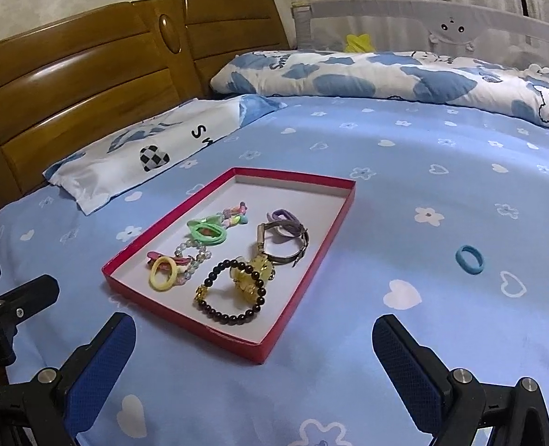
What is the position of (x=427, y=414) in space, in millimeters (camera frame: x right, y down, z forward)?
(47, 56, 62)

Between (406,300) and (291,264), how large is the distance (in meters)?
0.13

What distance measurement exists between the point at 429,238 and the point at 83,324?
41.0 centimetres

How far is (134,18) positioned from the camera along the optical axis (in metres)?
0.79

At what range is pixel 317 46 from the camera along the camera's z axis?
5.046 ft

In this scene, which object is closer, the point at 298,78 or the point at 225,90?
the point at 298,78

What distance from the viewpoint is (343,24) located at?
4.457 ft

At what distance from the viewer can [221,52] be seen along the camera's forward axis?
115.9cm

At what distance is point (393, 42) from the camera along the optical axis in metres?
1.27

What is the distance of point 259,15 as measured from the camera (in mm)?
1321

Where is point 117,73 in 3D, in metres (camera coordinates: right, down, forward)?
(-0.546, -0.544, 0.802)

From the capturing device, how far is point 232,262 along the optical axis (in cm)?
25.1

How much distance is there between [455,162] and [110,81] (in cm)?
104.3

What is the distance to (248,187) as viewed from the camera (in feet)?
1.54

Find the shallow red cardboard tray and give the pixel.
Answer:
(262,328)

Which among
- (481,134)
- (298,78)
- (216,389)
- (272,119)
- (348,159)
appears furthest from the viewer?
(298,78)

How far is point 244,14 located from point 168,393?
164.2 cm

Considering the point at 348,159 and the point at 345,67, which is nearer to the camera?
the point at 348,159
